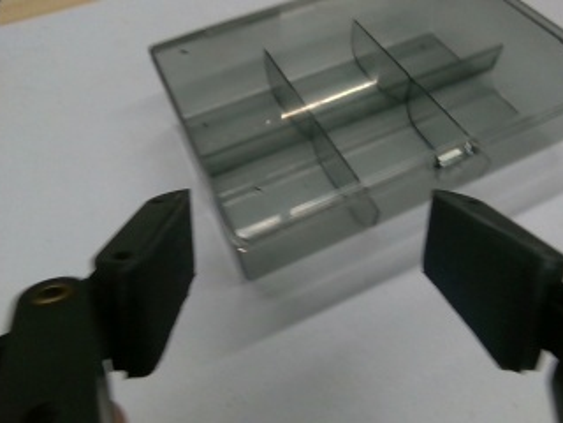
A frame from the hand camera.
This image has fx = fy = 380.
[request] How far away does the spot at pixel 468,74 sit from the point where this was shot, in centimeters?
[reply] 23.3 centimeters.
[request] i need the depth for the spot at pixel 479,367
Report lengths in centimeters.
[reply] 14.9 centimeters.
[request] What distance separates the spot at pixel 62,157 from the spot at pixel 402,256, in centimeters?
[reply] 19.4 centimeters.
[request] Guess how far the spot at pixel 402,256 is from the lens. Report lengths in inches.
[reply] 6.9 inches.
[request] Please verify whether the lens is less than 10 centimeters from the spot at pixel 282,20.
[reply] No.
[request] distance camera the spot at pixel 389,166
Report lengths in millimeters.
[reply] 202 millimeters.
